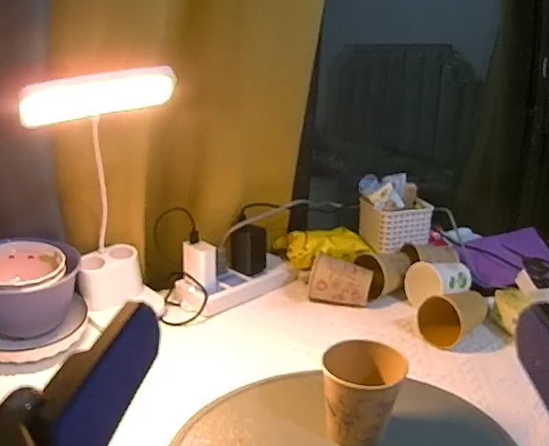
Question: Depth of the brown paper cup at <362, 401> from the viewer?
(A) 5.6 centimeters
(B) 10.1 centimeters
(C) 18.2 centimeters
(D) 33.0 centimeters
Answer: (D)

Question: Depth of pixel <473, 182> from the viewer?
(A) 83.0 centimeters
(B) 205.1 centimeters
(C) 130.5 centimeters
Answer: (C)

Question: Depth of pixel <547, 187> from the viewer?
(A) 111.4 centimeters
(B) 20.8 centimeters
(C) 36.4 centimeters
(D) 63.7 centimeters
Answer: (A)

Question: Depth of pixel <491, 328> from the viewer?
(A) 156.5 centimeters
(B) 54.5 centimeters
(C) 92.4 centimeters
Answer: (B)

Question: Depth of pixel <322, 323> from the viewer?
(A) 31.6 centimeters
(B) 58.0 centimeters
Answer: (B)

